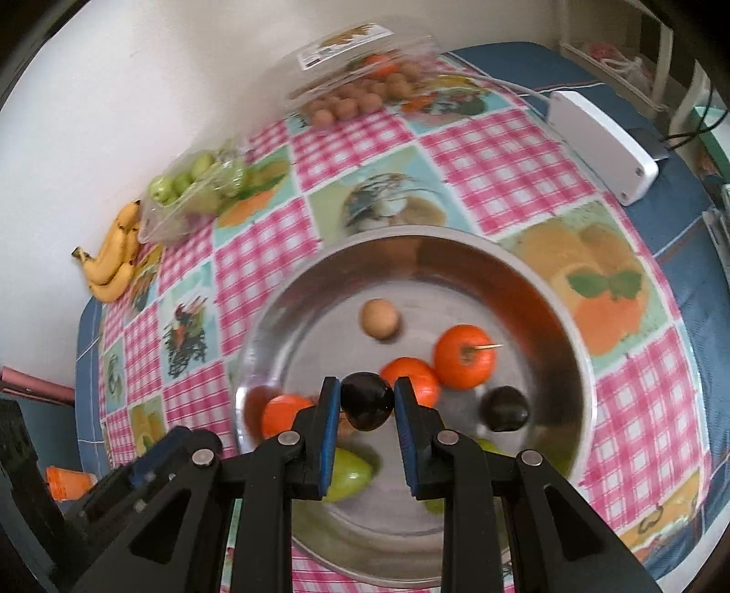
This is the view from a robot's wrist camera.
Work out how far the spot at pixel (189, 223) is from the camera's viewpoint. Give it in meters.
I'd say 0.297 meters.
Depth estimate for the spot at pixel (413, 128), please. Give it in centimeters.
I'd estimate 23.4 centimeters.
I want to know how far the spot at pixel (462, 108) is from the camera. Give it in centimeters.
About 22.1 centimeters.
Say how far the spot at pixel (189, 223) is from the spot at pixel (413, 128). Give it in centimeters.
They're about 29.0 centimeters apart.
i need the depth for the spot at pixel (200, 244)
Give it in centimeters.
The spot at pixel (200, 244) sits about 30.1 centimeters away.
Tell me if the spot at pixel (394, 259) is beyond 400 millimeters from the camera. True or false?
False
